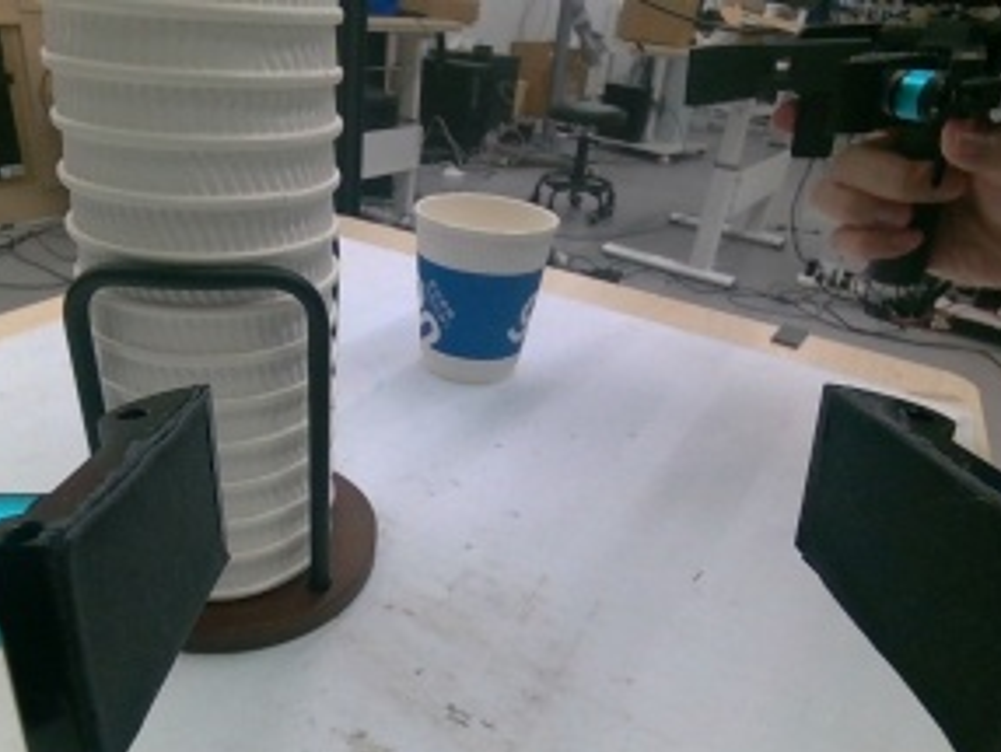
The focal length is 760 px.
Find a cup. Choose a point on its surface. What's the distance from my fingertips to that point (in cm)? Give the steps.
Where the fingertips would meet: at (509, 469), depth ~ 11.4 cm
Cup: at (474, 295), depth ~ 40.4 cm
Ahead = object depth - fingertip depth = 40.4 - 11.4 = 29.0 cm
Right of the fingertips ~ 0.6 cm
Down from the fingertips ~ -7.3 cm
Total distance = sqrt(ahead**2 + right**2 + down**2) = sqrt(29.0**2 + 0.6**2 + (-7.3)**2) = 29.9 cm
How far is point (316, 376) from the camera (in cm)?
22.2
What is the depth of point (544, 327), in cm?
52.7
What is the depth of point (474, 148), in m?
3.689
